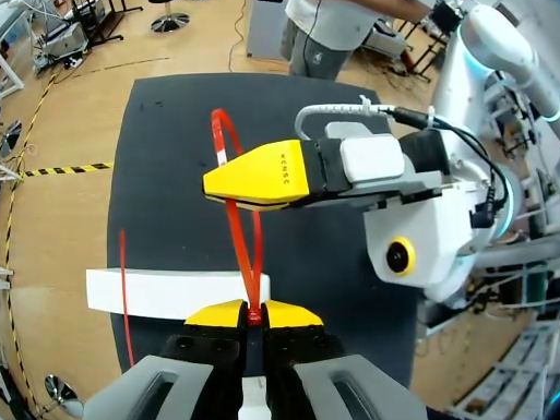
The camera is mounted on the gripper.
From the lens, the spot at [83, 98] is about 109.7 centimeters away.
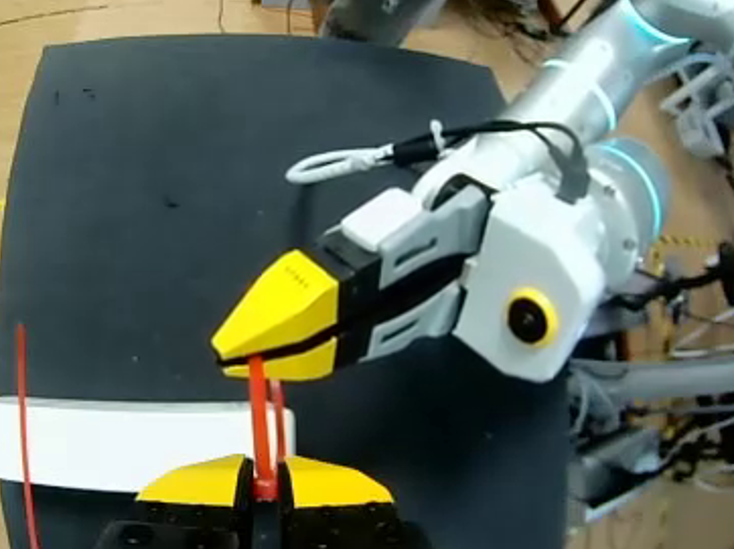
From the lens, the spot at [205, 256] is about 41.3 centimeters away.
